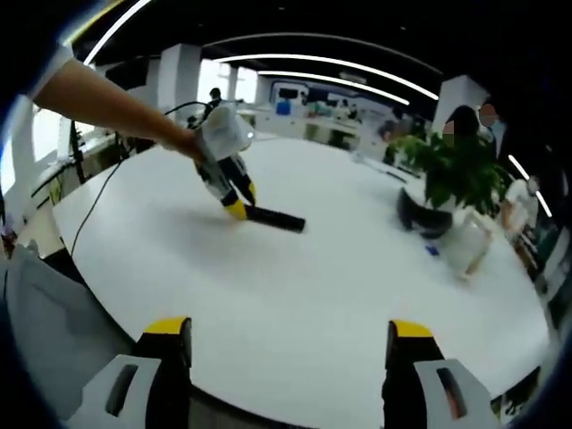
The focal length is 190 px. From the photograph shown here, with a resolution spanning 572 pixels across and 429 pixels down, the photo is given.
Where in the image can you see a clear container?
[469, 241]

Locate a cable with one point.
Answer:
[100, 192]

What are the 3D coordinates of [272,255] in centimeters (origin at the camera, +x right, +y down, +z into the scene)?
(-2.4, 4.0, 29.7)

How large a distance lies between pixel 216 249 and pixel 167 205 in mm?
194

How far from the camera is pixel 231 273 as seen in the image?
25.7cm

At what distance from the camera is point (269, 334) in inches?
7.68

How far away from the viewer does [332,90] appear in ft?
10.514

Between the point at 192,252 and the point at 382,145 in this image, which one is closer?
the point at 192,252

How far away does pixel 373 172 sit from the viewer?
750 millimetres

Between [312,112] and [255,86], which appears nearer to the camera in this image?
[312,112]

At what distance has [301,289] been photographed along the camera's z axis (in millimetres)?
254

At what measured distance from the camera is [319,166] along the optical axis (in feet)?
2.186

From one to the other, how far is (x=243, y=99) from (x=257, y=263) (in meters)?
4.813

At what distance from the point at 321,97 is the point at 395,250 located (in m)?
4.295

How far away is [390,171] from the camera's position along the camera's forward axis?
843 mm

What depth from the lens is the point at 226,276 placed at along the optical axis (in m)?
0.251

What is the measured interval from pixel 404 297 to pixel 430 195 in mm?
333

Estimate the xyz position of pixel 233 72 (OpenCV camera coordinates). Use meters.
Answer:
(-1.246, -3.652, 3.112)

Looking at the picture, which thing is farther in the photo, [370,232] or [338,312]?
[370,232]

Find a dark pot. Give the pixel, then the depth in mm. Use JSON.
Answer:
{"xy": [429, 214], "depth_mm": 410}
